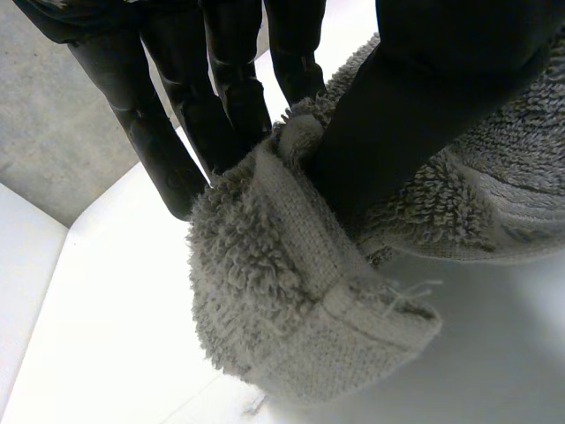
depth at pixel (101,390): 25 cm
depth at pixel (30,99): 55 cm
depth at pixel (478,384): 12 cm
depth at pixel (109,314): 32 cm
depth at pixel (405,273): 17 cm
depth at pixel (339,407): 14 cm
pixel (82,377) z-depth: 27 cm
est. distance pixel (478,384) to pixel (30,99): 68 cm
